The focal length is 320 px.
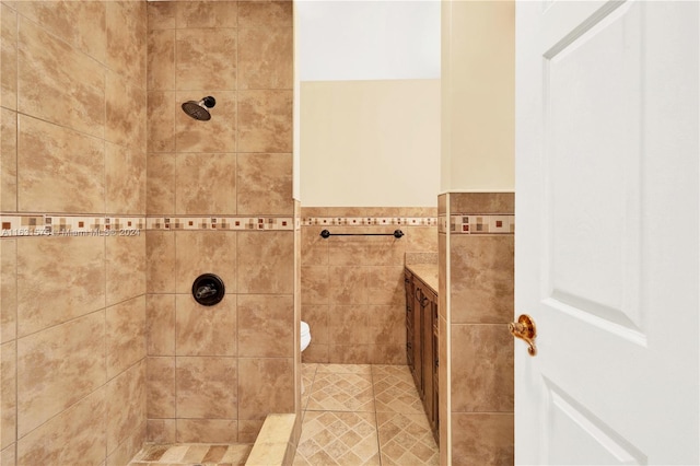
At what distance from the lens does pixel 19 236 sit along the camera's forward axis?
1093mm

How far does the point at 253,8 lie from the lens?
1.71 meters

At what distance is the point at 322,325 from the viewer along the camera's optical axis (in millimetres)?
2961

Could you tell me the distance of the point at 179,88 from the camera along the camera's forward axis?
172 centimetres

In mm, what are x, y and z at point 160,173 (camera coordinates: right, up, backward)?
(-1023, 321, -1734)

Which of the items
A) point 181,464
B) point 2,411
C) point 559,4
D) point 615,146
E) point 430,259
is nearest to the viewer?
point 615,146

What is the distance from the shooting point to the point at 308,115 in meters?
3.02

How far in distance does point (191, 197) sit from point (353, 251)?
157cm

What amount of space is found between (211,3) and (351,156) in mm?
1601

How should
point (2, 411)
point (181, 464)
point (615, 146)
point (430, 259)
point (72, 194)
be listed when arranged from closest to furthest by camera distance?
1. point (615, 146)
2. point (2, 411)
3. point (72, 194)
4. point (181, 464)
5. point (430, 259)

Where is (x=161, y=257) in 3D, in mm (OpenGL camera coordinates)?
(-1026, -134, -1748)

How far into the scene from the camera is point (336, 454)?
176 centimetres

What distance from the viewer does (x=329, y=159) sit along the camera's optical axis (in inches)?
119

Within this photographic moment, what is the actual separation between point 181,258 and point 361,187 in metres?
1.74

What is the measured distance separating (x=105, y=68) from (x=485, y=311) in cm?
200

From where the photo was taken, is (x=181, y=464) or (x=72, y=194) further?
(x=181, y=464)

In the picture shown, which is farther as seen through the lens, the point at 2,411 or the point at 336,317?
the point at 336,317

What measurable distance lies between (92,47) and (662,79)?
1.89 metres

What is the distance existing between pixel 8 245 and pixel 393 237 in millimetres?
2446

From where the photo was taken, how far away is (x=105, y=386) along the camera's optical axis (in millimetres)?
1455

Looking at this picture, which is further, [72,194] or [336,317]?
[336,317]

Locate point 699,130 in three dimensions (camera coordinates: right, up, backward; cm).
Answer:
(46, 14, -43)

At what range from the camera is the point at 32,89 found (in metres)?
1.13
